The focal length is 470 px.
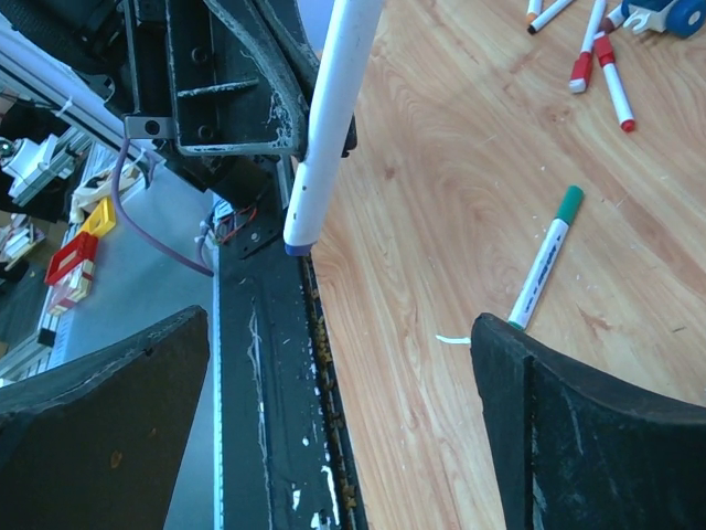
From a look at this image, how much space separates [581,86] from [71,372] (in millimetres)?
429

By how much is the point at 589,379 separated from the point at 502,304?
0.907 feet

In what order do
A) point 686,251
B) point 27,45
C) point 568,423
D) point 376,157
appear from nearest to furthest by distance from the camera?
1. point 568,423
2. point 686,251
3. point 376,157
4. point 27,45

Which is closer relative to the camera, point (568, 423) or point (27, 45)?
point (568, 423)

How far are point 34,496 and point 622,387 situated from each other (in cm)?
9.7

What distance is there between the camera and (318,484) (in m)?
0.376

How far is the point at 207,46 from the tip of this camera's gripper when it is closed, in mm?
122

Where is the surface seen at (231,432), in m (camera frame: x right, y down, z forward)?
(-0.116, 0.160, 0.454)

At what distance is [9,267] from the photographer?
3.722 meters

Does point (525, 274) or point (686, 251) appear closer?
point (686, 251)

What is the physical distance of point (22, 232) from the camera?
3054 mm

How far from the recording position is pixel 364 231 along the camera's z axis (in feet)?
1.582

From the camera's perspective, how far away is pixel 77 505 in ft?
0.260

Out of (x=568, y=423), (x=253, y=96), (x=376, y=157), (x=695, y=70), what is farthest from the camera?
(x=376, y=157)

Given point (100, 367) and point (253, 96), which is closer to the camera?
point (100, 367)

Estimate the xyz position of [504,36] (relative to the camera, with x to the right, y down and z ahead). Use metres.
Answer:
(0.161, -0.242, 0.496)

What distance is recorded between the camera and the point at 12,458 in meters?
0.064

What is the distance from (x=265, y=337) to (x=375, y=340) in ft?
0.452

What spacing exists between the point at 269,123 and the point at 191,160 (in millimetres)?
384

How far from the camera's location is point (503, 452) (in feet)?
0.378

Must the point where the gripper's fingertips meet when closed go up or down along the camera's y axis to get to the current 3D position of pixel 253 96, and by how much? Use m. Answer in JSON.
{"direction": "up", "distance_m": 0.077}

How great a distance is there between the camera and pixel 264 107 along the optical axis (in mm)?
162

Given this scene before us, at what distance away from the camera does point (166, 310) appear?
24.85 inches

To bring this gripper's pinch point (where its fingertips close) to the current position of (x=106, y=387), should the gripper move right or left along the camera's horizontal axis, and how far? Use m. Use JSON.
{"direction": "left", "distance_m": 0.042}

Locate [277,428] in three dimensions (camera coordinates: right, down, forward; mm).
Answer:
(-67, 147, 424)

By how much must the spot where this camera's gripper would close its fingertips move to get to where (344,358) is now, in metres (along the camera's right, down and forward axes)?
(-0.003, 0.065, 0.269)

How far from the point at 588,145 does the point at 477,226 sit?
108 millimetres
